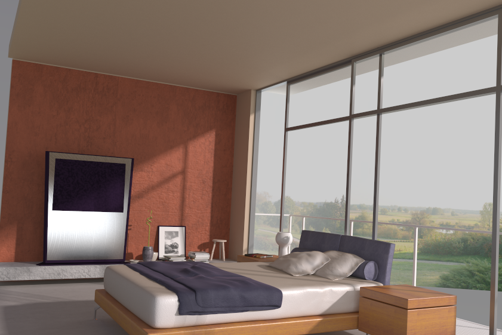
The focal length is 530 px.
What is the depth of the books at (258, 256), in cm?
695.5
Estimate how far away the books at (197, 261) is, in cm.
855.0
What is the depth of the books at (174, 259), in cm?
837.1
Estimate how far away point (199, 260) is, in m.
8.547
